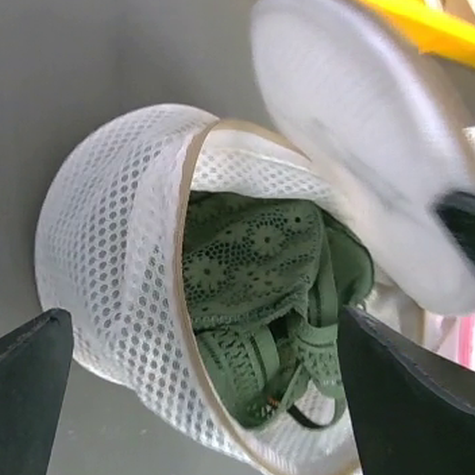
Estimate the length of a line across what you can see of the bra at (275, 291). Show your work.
True size ≈ 9.4 cm
Opposite edges: (260, 430), (285, 200)
Size in the image = √((285 − 260)² + (430 − 200)²) = 231 px
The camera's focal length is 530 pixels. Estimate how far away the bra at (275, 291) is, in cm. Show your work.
Distance = focal length × true size ÷ size in the image = 530 × 9.4 ÷ 231 = 21.6 cm
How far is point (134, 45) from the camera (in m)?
0.30
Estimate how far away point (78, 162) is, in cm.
23.9
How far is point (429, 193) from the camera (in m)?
0.17
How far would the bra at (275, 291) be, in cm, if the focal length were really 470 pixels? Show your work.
Distance = focal length × true size ÷ size in the image = 470 × 9.4 ÷ 231 = 19.1 cm
